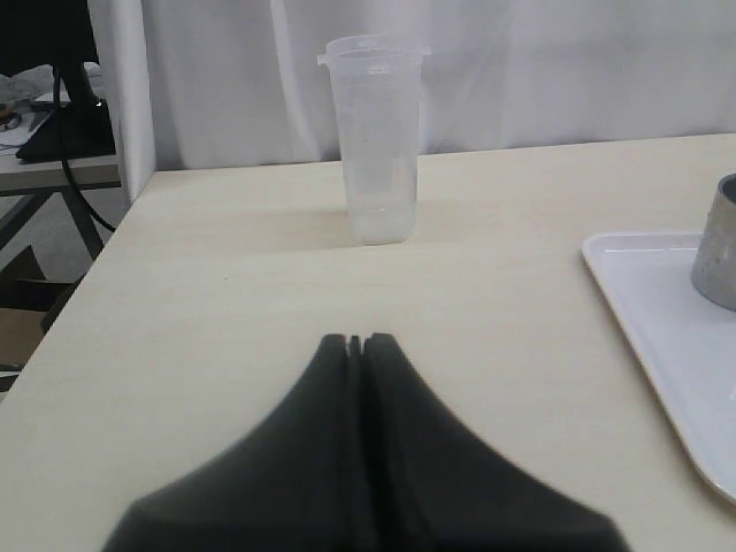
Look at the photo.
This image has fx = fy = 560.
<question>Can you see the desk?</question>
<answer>yes</answer>
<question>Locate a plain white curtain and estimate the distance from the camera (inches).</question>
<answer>(552, 69), 25.3 in</answer>
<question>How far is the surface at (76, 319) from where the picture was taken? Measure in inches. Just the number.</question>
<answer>17.8</answer>
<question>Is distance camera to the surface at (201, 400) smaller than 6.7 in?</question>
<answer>no</answer>
